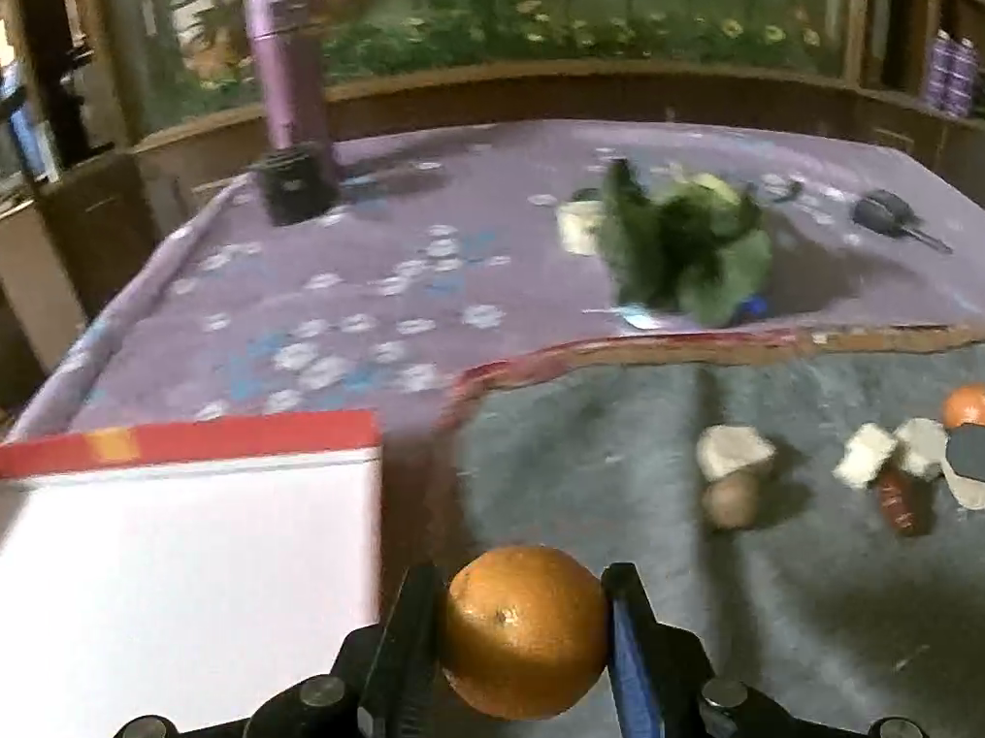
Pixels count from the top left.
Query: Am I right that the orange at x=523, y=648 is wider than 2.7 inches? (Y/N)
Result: N
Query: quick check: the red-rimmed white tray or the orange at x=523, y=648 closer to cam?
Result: It's the orange.
